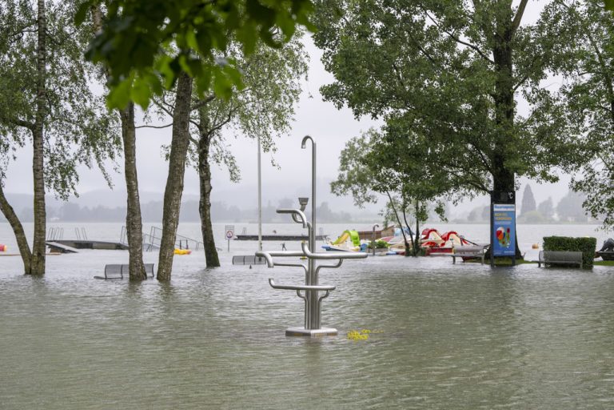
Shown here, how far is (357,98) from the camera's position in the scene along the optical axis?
35750 mm

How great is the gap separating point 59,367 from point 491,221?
28.1m

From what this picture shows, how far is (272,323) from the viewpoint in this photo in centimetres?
1488

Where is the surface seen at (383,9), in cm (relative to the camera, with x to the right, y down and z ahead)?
(301, -770, 3703)

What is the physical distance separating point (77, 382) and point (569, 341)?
666 centimetres

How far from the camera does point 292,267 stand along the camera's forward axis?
3697 cm

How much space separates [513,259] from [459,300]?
58.6 feet

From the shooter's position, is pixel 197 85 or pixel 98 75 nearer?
pixel 197 85

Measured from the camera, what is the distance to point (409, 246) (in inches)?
2285

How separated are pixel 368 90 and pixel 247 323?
71.2 ft

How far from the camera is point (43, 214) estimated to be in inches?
1200

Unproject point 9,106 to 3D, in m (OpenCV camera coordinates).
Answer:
(-8.31, -2.75, 26.23)

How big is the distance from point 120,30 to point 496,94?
34.9 meters

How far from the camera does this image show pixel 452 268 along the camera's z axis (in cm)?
3644

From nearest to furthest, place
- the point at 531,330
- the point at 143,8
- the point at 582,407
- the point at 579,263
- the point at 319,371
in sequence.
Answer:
1. the point at 143,8
2. the point at 582,407
3. the point at 319,371
4. the point at 531,330
5. the point at 579,263

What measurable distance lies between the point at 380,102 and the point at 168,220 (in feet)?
39.9

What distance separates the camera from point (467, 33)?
3650 cm

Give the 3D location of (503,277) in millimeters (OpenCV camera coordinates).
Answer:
(6165, 2273, 29547)

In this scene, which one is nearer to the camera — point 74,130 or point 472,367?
point 472,367

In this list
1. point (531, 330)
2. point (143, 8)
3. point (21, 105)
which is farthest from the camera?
point (21, 105)

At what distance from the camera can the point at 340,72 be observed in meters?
35.9

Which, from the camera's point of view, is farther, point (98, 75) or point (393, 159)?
point (393, 159)

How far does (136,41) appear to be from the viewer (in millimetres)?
3371
